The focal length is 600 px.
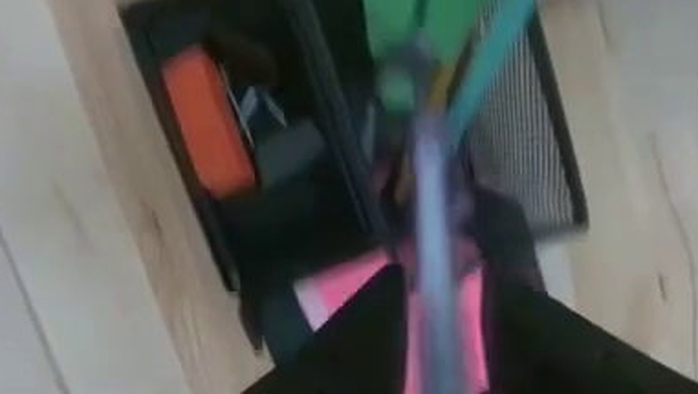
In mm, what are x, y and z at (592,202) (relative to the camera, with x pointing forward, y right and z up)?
(266, 112, -2)

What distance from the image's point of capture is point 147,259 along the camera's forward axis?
241mm

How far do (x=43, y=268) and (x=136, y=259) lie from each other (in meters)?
0.034

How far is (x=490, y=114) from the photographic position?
161mm

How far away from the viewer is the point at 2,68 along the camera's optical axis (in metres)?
0.221

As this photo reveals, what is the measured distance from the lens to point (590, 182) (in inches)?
10.38

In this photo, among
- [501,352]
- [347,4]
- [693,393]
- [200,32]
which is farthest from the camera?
[200,32]

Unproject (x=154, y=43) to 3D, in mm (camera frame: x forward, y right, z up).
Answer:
(215, -68, 55)

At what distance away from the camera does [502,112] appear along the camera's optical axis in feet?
0.520

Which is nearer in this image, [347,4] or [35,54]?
[347,4]

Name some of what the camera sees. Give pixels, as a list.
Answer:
- thin purple pen (435,248)

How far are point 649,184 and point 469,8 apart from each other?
0.174 metres

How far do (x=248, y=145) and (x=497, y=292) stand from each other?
0.148 m

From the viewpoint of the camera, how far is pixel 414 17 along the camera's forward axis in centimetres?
14.6

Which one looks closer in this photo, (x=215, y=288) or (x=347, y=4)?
(x=347, y=4)

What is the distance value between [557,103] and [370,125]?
50 millimetres

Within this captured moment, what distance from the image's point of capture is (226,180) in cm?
22.0

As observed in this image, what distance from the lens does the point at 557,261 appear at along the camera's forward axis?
268 millimetres
